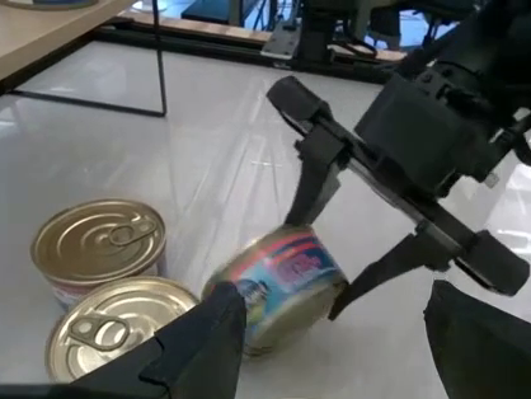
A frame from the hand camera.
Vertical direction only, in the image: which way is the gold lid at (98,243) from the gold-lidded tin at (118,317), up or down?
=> up
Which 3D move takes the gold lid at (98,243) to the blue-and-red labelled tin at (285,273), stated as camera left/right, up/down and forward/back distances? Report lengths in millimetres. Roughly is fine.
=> right 130mm, then down 16mm, then back 51mm
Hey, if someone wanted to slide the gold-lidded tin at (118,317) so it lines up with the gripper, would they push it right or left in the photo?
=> right
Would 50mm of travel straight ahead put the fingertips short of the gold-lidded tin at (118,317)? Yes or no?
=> yes
